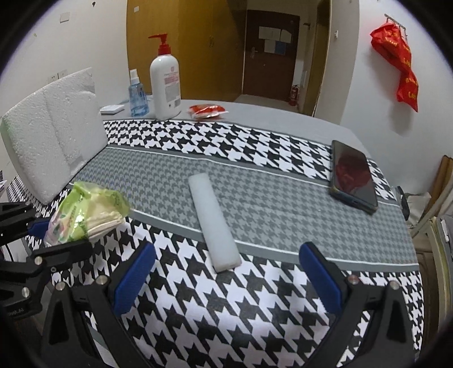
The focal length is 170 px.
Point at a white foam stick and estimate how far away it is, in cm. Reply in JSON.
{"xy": [224, 252], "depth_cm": 12.8}
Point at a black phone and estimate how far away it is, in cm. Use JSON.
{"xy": [351, 182], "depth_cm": 19.2}
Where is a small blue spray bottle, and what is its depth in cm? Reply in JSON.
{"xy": [137, 96], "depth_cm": 34.5}
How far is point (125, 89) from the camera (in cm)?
124.7
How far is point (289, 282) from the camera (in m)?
0.12
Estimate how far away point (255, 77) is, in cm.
305.6
